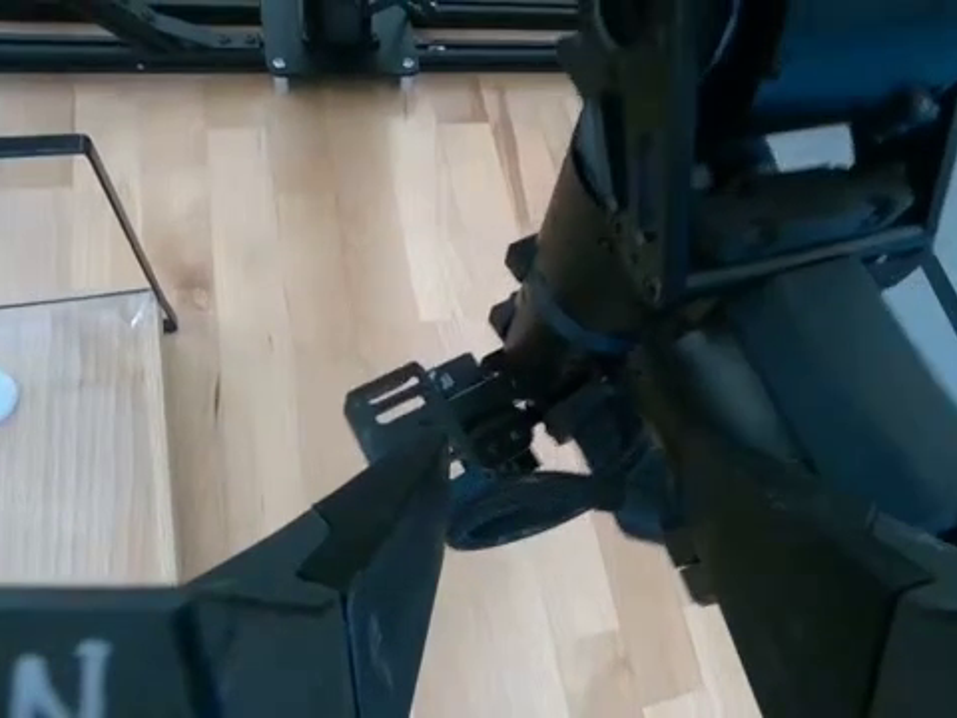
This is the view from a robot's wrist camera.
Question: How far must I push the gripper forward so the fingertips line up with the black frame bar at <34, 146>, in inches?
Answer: roughly 7.8 inches

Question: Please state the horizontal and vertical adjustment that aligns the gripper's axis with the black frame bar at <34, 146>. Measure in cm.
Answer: 21.4 centimetres to the left; 4.4 centimetres up

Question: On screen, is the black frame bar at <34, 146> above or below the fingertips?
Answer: above

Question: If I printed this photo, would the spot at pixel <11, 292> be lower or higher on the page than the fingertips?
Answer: higher

